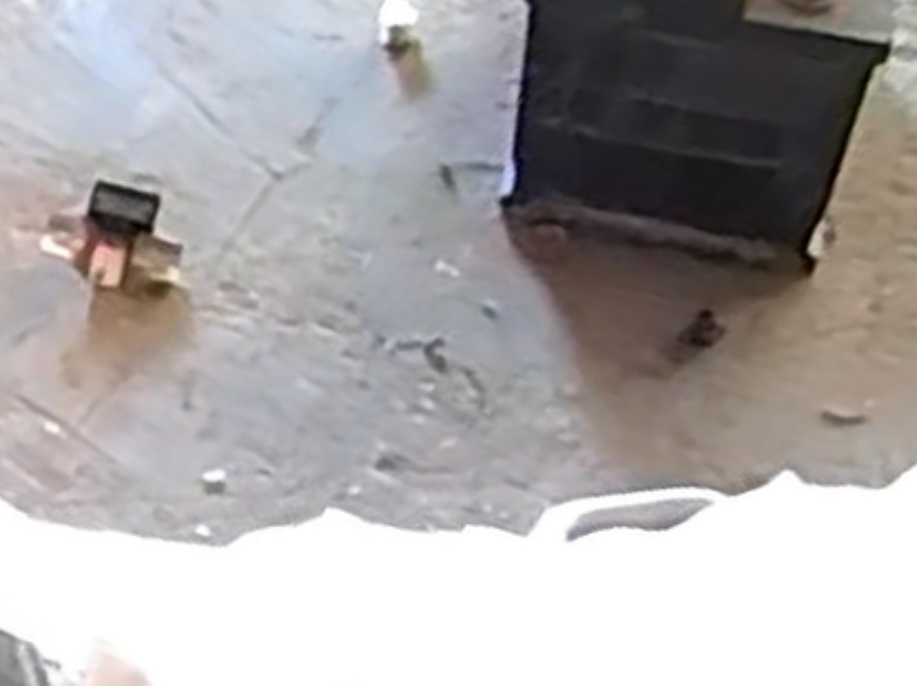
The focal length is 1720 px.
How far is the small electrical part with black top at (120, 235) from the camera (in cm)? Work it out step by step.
Opposite edges: (40, 247), (183, 247)
True size ≈ 7.6 cm
Size in pixels = 183 − 40 = 143 px
Depth = focal length × true size / size in pixels = 1720 × 7.6 / 143 = 91.4 cm
